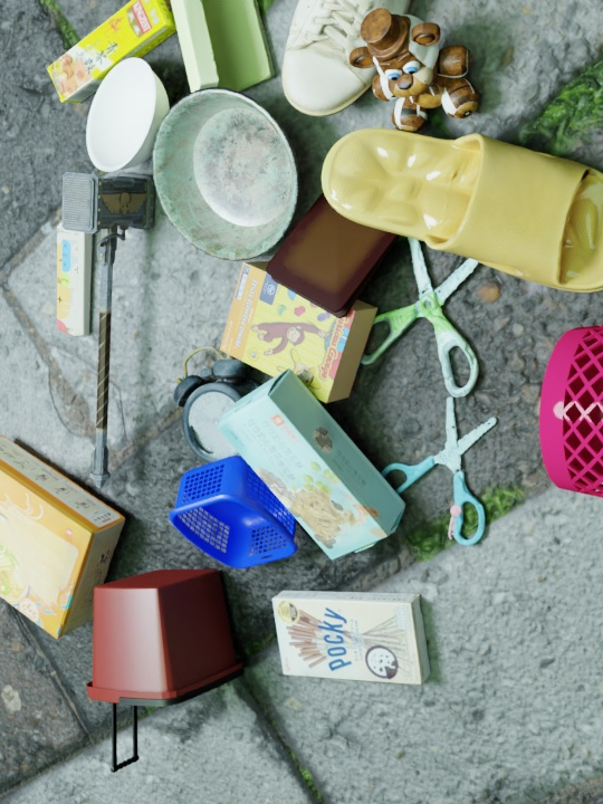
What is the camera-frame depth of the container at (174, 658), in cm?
105.0
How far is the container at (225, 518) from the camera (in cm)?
99.0
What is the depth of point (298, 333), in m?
0.927
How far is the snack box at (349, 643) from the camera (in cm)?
99.6
